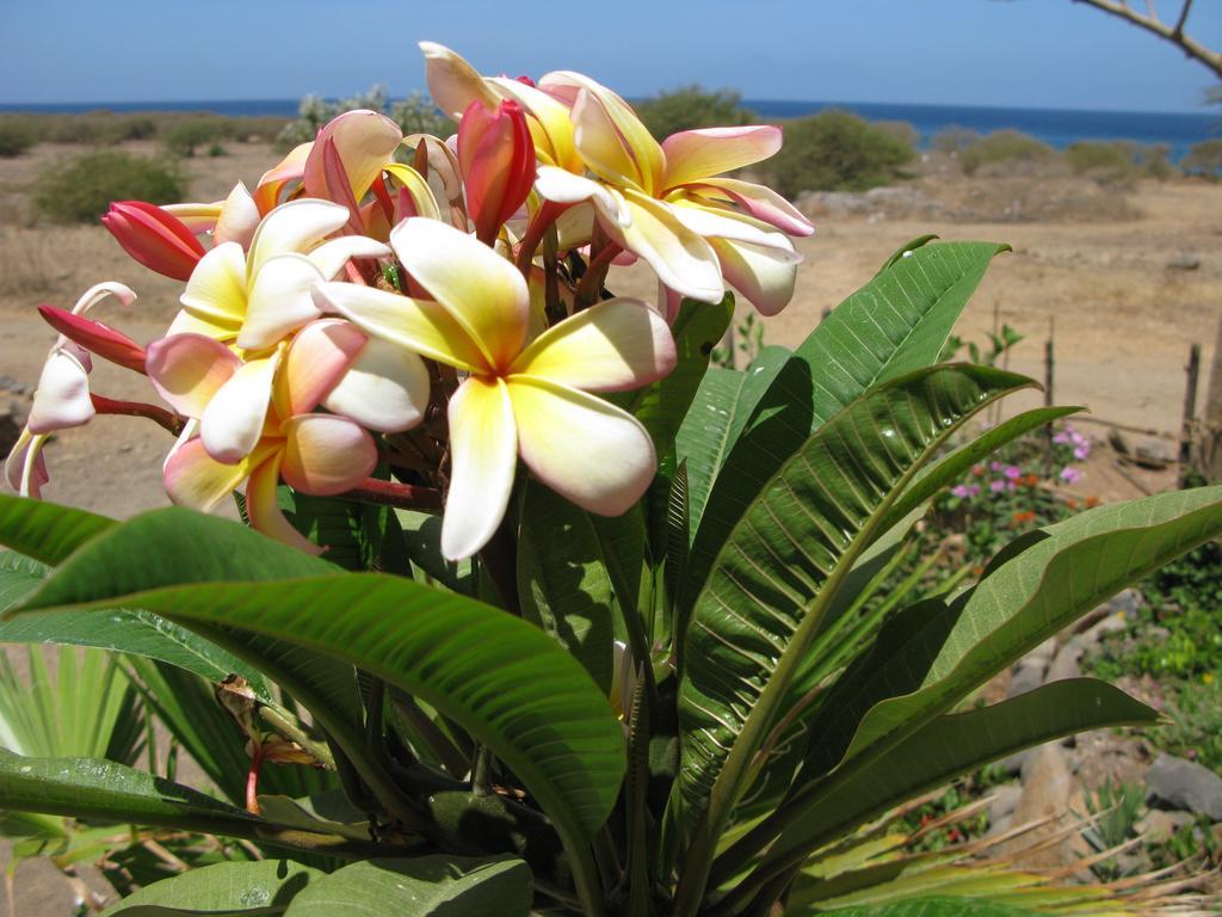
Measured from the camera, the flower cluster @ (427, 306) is 0.365 m away.
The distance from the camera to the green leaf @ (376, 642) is 0.344 m.
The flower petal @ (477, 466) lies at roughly 0.344 m from the camera.
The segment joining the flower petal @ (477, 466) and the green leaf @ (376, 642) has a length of 0.046 m.
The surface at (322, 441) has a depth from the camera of 0.358 m.
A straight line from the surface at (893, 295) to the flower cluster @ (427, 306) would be 0.205 m long.
